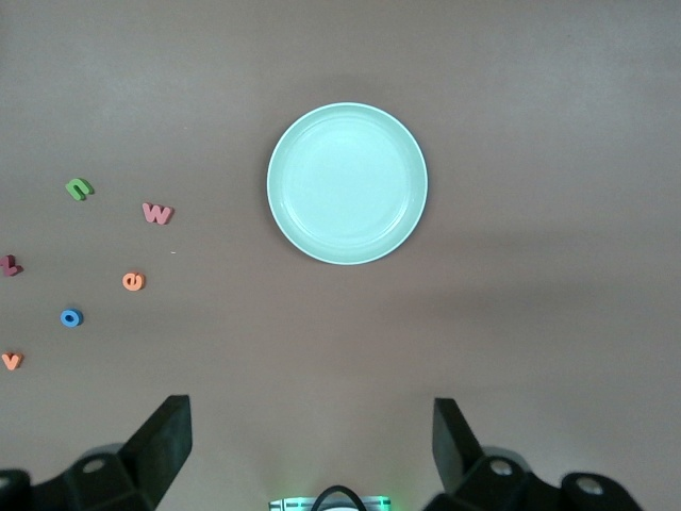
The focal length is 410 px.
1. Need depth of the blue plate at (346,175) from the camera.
Looks like 52.5 centimetres.
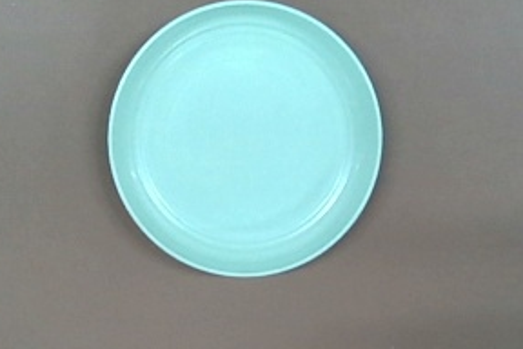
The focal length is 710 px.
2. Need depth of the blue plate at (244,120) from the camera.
Looks like 52.3 centimetres.
